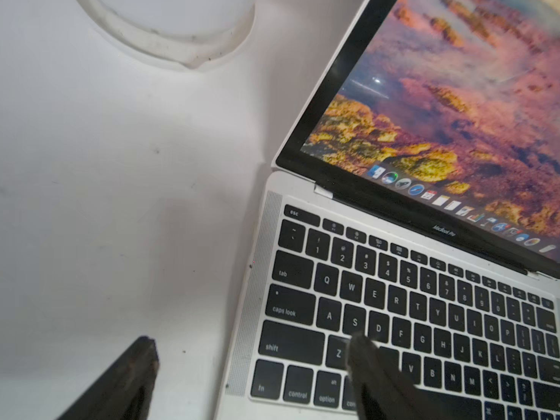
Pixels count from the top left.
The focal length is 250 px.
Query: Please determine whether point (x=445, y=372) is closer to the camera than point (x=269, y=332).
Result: No.
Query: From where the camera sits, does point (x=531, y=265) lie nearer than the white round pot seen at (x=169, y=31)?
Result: No.
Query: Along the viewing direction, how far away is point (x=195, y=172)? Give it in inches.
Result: 5.7 inches.
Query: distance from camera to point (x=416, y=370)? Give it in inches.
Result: 7.0 inches.
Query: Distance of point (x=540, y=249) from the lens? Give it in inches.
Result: 8.7 inches.
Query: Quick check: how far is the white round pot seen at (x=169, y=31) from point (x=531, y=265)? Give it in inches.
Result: 12.7 inches.
